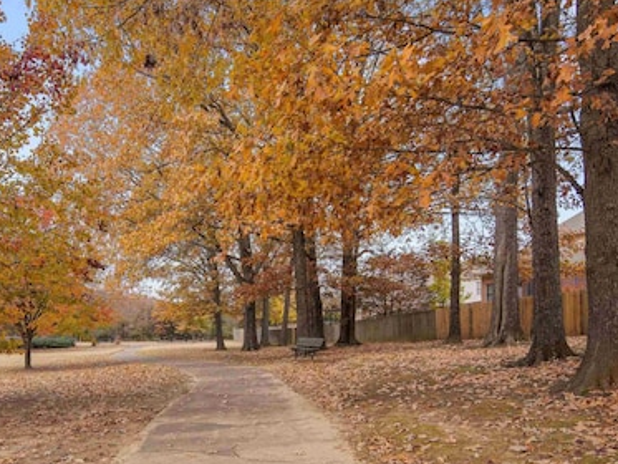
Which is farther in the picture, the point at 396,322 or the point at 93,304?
the point at 396,322

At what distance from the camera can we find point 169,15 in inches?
265

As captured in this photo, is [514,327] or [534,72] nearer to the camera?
[534,72]

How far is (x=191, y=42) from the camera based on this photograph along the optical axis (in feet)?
22.0

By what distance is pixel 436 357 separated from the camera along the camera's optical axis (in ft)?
44.5

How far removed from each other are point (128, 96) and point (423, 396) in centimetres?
1403

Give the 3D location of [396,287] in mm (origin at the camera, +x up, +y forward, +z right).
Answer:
(-2507, 26249, 3814)

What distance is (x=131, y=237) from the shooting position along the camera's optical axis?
58.2ft

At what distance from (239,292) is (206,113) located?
9163mm

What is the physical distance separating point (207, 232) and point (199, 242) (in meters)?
2.27

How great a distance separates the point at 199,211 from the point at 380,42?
1386 cm

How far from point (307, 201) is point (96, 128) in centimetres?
1831

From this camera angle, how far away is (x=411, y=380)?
33.2 feet

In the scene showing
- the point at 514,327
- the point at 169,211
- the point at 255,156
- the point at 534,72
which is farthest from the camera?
the point at 169,211

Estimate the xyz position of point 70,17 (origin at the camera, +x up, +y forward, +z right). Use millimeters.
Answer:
(2455, 6428, -2731)

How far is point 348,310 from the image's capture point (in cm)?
2405

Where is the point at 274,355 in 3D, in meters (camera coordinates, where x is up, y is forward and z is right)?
(-4.67, 21.47, -1.34)

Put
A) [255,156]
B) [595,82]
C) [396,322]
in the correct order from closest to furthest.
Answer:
1. [255,156]
2. [595,82]
3. [396,322]

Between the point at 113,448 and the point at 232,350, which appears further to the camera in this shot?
the point at 232,350

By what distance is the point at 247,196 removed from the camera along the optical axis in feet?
21.2

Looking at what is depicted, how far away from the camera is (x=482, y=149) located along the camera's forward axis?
7.38 m

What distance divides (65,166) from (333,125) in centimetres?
625

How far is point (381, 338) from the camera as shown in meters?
30.3
